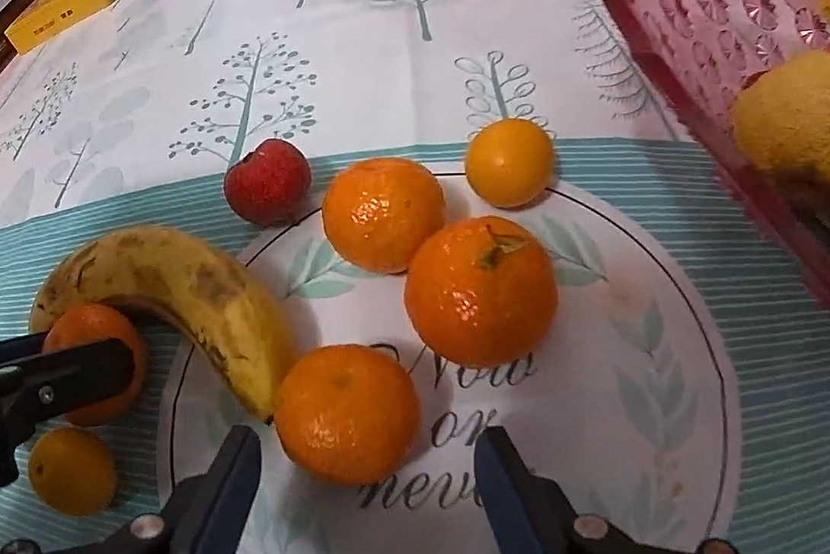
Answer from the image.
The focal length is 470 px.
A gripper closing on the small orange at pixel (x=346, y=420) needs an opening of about 4 cm.
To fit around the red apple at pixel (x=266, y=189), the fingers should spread 3 cm.
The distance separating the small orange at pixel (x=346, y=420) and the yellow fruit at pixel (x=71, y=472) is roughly 10 cm.
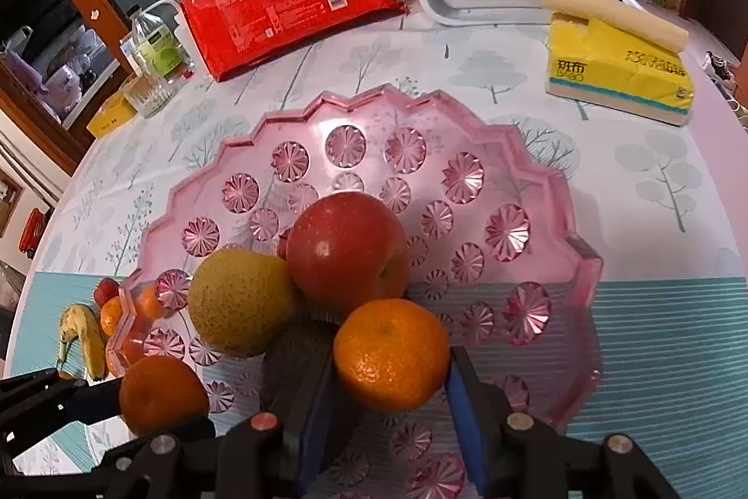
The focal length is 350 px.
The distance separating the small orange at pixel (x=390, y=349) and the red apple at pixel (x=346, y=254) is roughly 7 cm.
